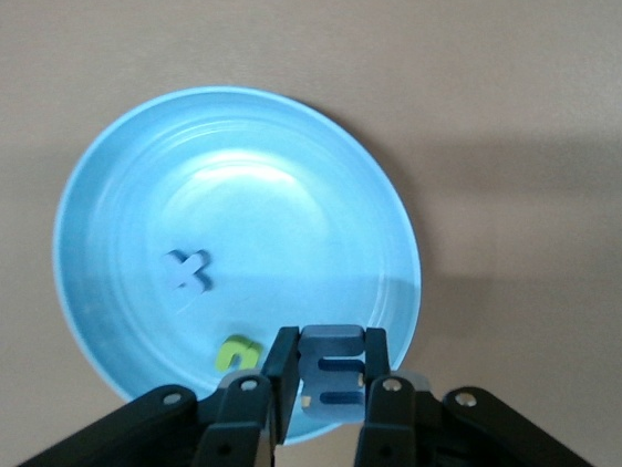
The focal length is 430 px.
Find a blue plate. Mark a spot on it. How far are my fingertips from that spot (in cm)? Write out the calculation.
Where the fingertips would meet: pixel (330, 368), depth ≈ 16.4 cm
Blue plate: pixel (225, 215), depth ≈ 24.2 cm
Forward = object depth - fingertip depth = 24.2 - 16.4 = 7.8 cm
Right of the fingertips ≈ -6.5 cm
Down from the fingertips ≈ -5.7 cm
Distance = sqrt(forward^2 + right^2 + down^2) = sqrt(7.8^2 + (-6.5)^2 + (-5.7)^2) = 11.6 cm
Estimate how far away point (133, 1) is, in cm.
23.1
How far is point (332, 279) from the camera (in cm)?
24.2
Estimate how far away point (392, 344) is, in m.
0.229
